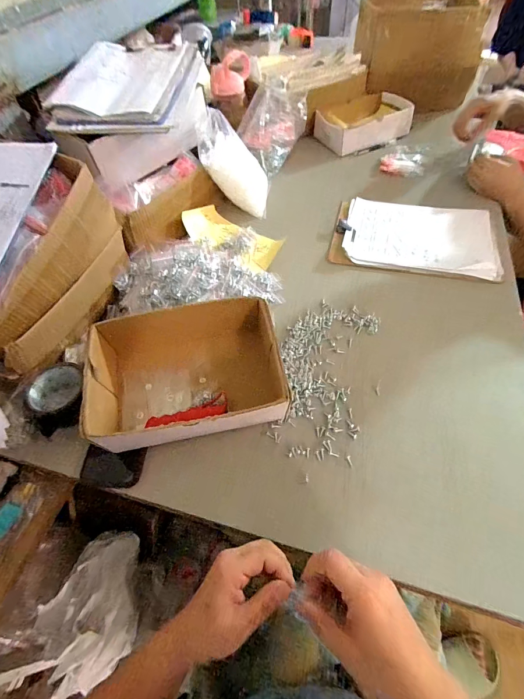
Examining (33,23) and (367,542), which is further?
(33,23)

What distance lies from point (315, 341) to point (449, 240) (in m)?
0.379

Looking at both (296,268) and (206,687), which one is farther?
(296,268)

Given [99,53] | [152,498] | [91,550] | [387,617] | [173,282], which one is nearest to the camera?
[387,617]

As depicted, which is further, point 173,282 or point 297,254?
point 297,254

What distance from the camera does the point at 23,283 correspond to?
0.447 m

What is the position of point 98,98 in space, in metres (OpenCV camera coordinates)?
(-0.324, -0.496, 0.650)

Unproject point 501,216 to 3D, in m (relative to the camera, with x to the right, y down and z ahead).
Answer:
(0.512, -0.284, 0.702)

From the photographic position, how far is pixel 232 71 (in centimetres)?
90.7

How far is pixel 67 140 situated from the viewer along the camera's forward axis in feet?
2.040

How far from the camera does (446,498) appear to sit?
1.314ft

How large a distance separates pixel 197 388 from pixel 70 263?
0.924 ft

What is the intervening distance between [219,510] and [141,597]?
0.434 m

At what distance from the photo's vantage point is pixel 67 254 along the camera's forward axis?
0.504 metres

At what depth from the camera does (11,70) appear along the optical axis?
66.4 centimetres

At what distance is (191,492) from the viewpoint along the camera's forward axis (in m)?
0.437

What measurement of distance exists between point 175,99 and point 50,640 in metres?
1.029

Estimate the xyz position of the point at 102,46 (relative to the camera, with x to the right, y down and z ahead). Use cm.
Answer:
(-37.5, -71.3, 77.5)

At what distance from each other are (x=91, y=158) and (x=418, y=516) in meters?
0.810

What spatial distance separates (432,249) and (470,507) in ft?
1.617

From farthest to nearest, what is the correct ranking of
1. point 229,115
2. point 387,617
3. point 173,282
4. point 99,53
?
point 229,115 → point 99,53 → point 173,282 → point 387,617

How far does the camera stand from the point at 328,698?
422mm

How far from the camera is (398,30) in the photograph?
96.1 centimetres
